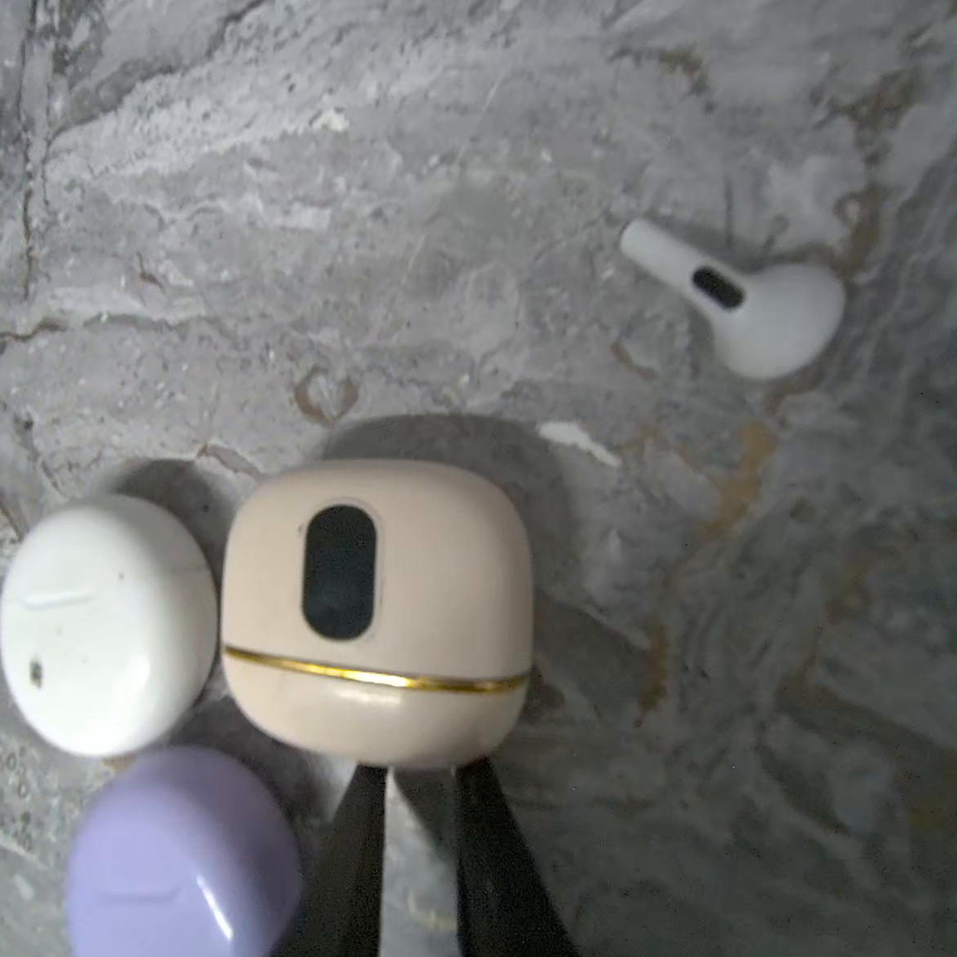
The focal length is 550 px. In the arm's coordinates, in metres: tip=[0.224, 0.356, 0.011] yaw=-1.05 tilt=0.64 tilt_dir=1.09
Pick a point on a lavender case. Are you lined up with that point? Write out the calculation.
Lavender case: pixel (185, 862)
Going straight down, the gripper lands at: (429, 768)
Error right in the picture ≈ -0.038 m
Error up in the picture ≈ -0.012 m
Picture right, in the arm's axes = (cos(yaw), sin(yaw)) = (cos(-1.05), sin(-1.05)) = (0.498, -0.867)
Picture up, in the arm's axes = (-sin(yaw), cos(yaw)) = (0.867, 0.498)
Move = error right * picture right + error up * picture up = -0.038 * (0.498, -0.867) + (-0.012) * (0.867, 0.498) = (-0.029, 0.027) m
New position = tip + move = (0.224, 0.356) + (-0.029, 0.027) = (0.195, 0.383) m
Length of the move = sqrt((-0.029)^2 + 0.027^2) = 0.040 m
Lined up (within 0.02 m)? 0.040 >= 0.02, so no
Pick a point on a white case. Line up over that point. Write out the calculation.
White case: pixel (104, 621)
Going straight down, the gripper lands at: (429, 768)
Error right in the picture ≈ -0.058 m
Error up in the picture ≈ 0.025 m
Picture right, in the arm's axes = (cos(yaw), sin(yaw)) = (cos(-1.05), sin(-1.05)) = (0.498, -0.867)
Picture up, in the arm's axes = (-sin(yaw), cos(yaw)) = (0.867, 0.498)
Move = error right * picture right + error up * picture up = -0.058 * (0.498, -0.867) + 0.025 * (0.867, 0.498) = (-0.007, 0.063) m
New position = tip + move = (0.224, 0.356) + (-0.007, 0.063) = (0.217, 0.419) m
Length of the move = sqrt((-0.007)^2 + 0.063^2) = 0.063 m
Lined up to begin with (within 0.02 m)? 0.063 >= 0.02, so no
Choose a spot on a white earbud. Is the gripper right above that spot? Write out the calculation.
White earbud: pixel (743, 296)
Going straight down, the gripper lands at: (429, 768)
Error right in the picture ≈ 0.051 m
Error up in the picture ≈ 0.072 m
Picture right, in the arm's axes = (cos(yaw), sin(yaw)) = (cos(-1.05), sin(-1.05)) = (0.498, -0.867)
Picture up, in the arm's axes = (-sin(yaw), cos(yaw)) = (0.867, 0.498)
Move = error right * picture right + error up * picture up = 0.051 * (0.498, -0.867) + 0.072 * (0.867, 0.498) = (0.088, -0.008) m
New position = tip + move = (0.224, 0.356) + (0.088, -0.008) = (0.312, 0.348) m
Length of the move = sqrt(0.088^2 + (-0.008)^2) = 0.088 m
Lined up (within 0.02 m)? 0.088 >= 0.02, so no
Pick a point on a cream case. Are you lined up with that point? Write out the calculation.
Cream case: pixel (375, 610)
Going straight down, the gripper lands at: (429, 768)
Error right in the picture ≈ 0.001 m
Error up in the picture ≈ 0.032 m
Picture right, in the arm's axes = (cos(yaw), sin(yaw)) = (cos(-1.05), sin(-1.05)) = (0.498, -0.867)
Picture up, in the arm's axes = (-sin(yaw), cos(yaw)) = (0.867, 0.498)
Move = error right * picture right + error up * picture up = 0.001 * (0.498, -0.867) + 0.032 * (0.867, 0.498) = (0.028, 0.015) m
New position = tip + move = (0.224, 0.356) + (0.028, 0.015) = (0.252, 0.371) m
Length of the move = sqrt(0.028^2 + 0.015^2) = 0.032 m
Lined up (within 0.02 m)? 0.032 >= 0.02, so no
